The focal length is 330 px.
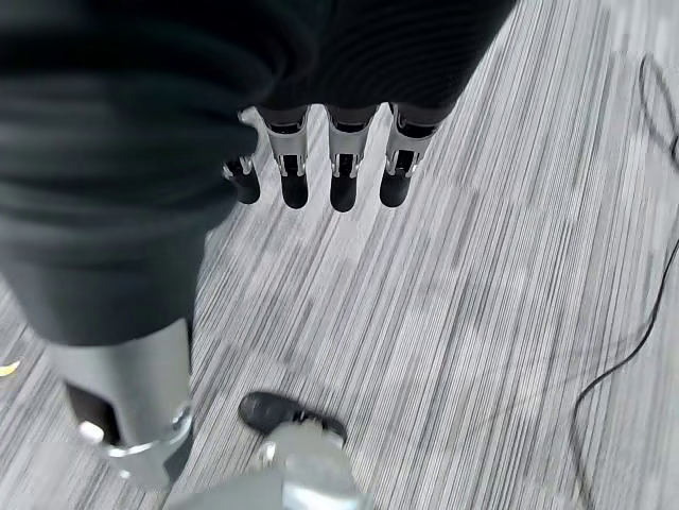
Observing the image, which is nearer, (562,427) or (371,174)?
(562,427)

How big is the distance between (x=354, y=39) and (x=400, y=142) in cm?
8.2

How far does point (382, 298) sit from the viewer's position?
0.626m

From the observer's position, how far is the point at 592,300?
23.84 inches

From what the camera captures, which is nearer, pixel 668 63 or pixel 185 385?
pixel 185 385

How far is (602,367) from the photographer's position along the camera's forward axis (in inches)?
22.64

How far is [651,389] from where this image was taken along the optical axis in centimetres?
56.0

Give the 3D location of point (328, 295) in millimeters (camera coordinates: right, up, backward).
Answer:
(10, -48, -632)

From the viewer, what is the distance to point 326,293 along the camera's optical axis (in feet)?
2.076

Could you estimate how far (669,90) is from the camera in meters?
0.705

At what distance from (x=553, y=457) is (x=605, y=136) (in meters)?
0.635

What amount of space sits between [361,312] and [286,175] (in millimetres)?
470

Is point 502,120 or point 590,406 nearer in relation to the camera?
point 590,406

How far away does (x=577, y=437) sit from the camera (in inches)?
21.63

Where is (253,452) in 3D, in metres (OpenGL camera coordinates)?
(-0.118, -0.306, -0.565)

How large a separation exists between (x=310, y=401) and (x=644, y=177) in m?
0.784

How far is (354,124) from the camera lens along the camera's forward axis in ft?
0.428

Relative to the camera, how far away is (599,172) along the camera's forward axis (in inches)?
26.34

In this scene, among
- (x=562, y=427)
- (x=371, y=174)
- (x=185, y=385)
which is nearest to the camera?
(x=185, y=385)

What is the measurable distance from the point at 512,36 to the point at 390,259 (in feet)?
2.017

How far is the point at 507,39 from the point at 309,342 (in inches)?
32.16

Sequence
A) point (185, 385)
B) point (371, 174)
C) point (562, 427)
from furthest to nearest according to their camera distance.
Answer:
point (371, 174) → point (562, 427) → point (185, 385)

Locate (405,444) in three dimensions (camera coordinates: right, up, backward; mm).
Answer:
(138, -290, -560)
